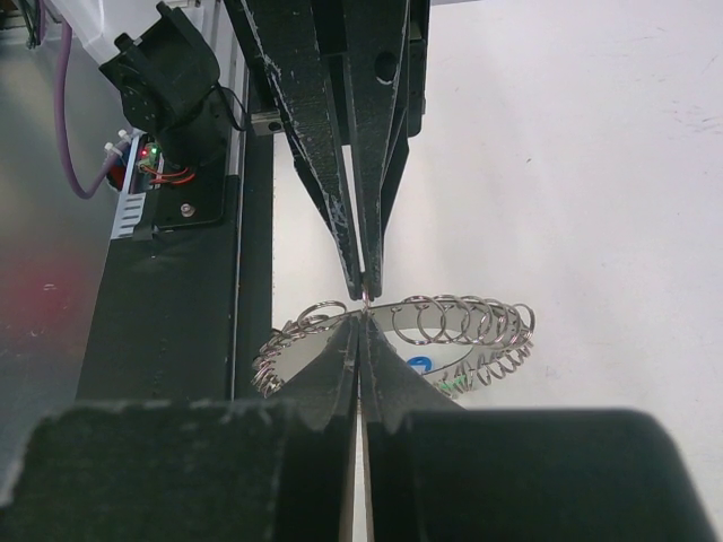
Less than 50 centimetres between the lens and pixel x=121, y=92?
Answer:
Yes.
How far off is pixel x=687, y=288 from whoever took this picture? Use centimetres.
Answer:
It's about 38.4 centimetres away.
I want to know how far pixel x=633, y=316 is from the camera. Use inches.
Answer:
14.8 inches or so.
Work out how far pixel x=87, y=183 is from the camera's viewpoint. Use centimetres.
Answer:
Looks like 48.3 centimetres.
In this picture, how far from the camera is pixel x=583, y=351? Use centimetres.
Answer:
Somewhere near 36.4 centimetres.
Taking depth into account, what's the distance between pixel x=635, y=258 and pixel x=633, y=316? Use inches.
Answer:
I get 2.3 inches.
